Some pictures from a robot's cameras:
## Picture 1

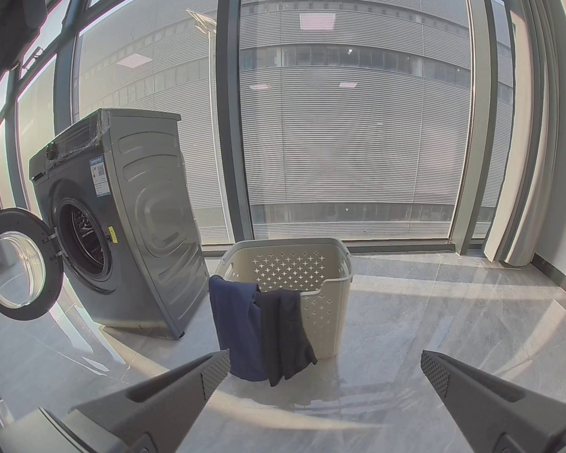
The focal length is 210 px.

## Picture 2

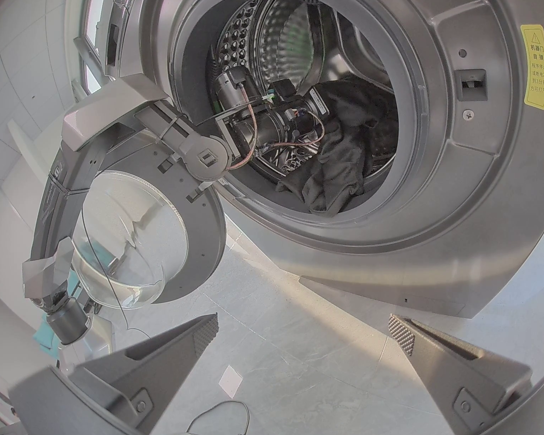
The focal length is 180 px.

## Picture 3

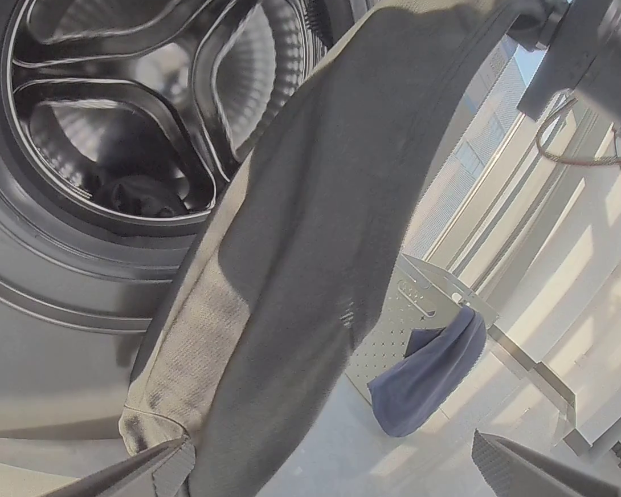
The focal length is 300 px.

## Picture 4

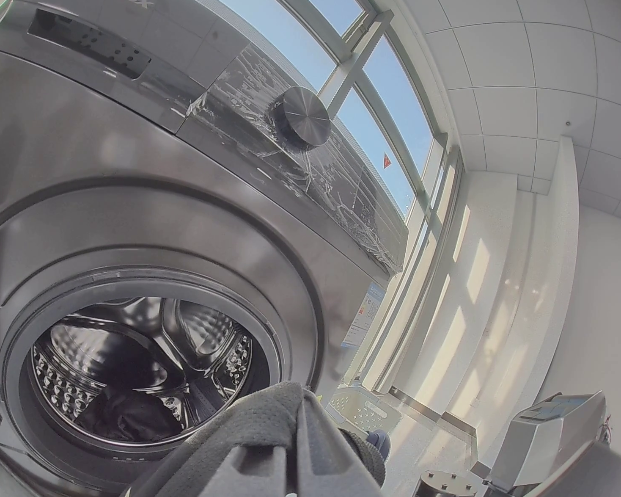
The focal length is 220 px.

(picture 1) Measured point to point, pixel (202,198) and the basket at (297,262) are 896 mm apart.
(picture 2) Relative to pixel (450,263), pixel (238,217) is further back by 277 mm.
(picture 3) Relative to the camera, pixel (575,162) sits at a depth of 1662 mm.
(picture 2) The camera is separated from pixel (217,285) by 811 mm.
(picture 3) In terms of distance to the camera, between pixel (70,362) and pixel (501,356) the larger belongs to pixel (501,356).
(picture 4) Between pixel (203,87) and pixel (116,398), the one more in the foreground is pixel (203,87).
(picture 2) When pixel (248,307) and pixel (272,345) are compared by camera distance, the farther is pixel (248,307).
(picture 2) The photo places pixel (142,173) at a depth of 300 mm.
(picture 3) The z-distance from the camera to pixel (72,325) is 224 mm.
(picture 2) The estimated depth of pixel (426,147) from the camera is 106 mm.
